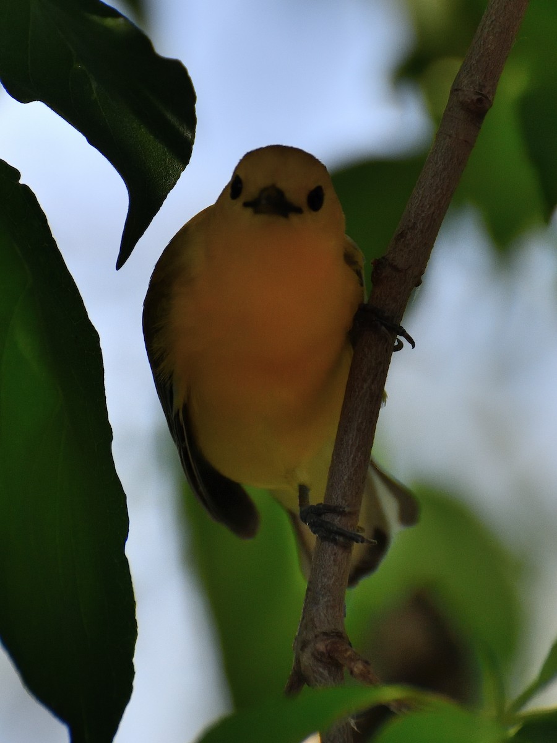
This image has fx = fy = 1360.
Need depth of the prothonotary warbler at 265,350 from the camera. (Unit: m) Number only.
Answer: 0.311
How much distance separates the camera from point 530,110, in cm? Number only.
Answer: 26.1
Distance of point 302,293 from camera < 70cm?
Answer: yes
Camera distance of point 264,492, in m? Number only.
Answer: 0.375
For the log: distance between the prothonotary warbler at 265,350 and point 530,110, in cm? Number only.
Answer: 8.5
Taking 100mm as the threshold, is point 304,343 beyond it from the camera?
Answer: yes
